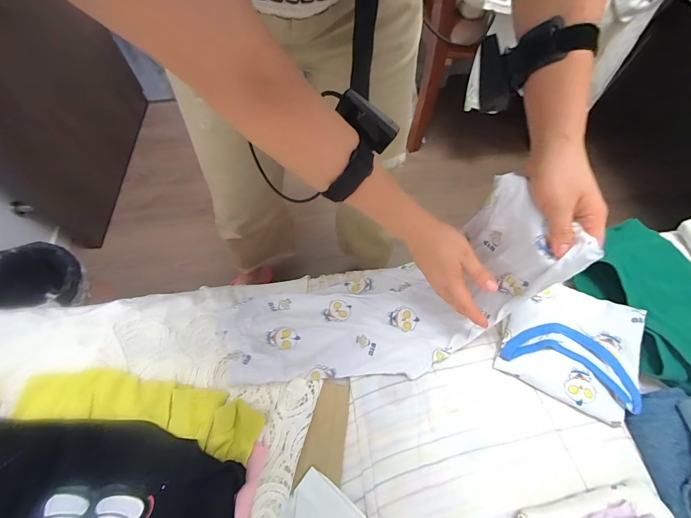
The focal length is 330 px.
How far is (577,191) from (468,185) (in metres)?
1.141

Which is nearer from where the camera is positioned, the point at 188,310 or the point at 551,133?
the point at 551,133

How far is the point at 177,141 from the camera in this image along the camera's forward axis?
137.4cm

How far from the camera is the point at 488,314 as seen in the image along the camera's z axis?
0.420 m

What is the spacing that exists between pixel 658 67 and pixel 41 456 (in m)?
1.462

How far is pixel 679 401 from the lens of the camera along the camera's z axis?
385 mm

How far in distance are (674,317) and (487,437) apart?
31.9 cm

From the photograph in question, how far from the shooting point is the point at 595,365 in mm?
424

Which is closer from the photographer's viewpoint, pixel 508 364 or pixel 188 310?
pixel 508 364

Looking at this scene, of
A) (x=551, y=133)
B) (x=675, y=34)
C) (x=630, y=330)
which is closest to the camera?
(x=551, y=133)

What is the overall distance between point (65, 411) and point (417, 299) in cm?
47.7

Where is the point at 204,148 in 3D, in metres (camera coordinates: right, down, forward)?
(-0.229, -0.181, 0.530)

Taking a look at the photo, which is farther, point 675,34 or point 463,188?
point 463,188

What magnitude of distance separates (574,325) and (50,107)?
1.471 metres

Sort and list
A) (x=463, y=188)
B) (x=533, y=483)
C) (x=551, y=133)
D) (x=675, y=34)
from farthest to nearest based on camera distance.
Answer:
(x=463, y=188)
(x=675, y=34)
(x=533, y=483)
(x=551, y=133)

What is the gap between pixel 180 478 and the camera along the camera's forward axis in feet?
1.187

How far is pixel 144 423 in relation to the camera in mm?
395

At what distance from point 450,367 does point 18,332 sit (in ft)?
2.058

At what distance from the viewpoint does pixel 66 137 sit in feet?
3.501

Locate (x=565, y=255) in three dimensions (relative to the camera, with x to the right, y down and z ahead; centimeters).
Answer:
(21.1, -0.3, 31.2)

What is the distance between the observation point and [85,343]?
453 mm

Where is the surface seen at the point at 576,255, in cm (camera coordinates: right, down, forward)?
(21.6, -0.3, 30.5)

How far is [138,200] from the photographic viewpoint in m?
1.281
